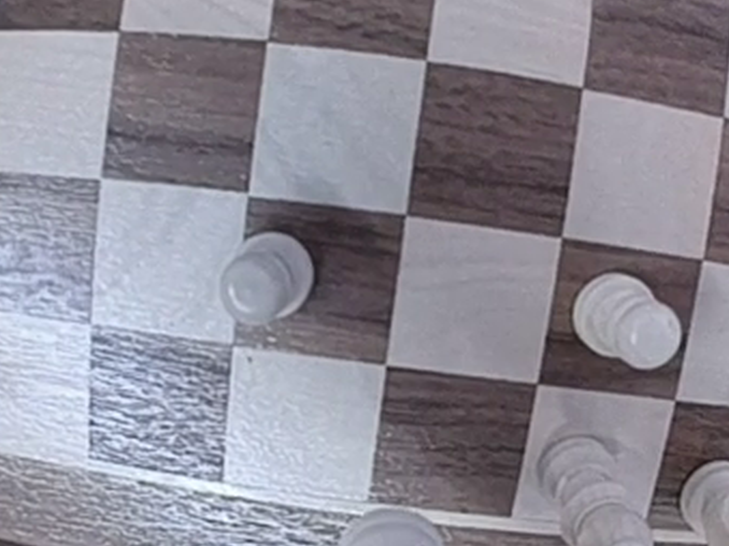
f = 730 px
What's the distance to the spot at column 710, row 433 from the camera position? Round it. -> 14 cm
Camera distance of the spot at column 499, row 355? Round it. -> 14 cm
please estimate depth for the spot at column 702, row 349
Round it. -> 14 cm
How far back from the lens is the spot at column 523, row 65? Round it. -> 13 cm
